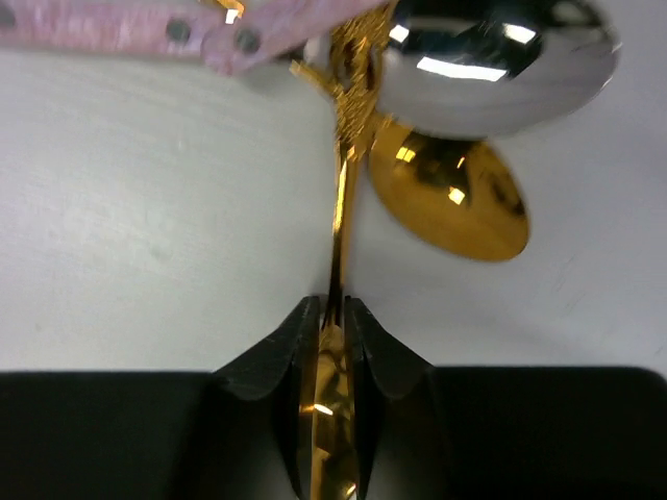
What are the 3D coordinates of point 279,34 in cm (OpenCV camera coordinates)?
(-1.2, -5.1, 9.8)

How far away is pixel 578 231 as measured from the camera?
0.444 feet

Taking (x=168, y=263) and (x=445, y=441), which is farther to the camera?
(x=168, y=263)

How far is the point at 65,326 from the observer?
15.2cm

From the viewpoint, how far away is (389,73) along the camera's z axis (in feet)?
0.333

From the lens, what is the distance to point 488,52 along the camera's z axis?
0.095 meters

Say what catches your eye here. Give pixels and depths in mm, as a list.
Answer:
- gold spoon (460, 198): 112 mm
- thin gold handle (338, 208): 127 mm
- silver spoon (490, 63): 95 mm
- pink handle (125, 26): 109 mm

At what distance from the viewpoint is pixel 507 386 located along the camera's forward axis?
33 mm

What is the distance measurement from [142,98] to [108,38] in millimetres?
17

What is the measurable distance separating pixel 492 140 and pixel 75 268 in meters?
0.144

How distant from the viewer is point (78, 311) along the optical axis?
0.149 metres

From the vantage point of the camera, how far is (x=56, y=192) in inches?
5.13

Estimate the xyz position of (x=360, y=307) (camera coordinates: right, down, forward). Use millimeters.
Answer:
(9, 18, 127)

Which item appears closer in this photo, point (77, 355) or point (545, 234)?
point (545, 234)

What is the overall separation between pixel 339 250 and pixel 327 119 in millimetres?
41

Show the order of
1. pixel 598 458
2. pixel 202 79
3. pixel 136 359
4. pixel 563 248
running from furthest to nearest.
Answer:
1. pixel 136 359
2. pixel 563 248
3. pixel 202 79
4. pixel 598 458

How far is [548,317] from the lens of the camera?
0.149m

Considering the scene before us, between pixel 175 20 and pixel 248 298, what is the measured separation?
88 millimetres
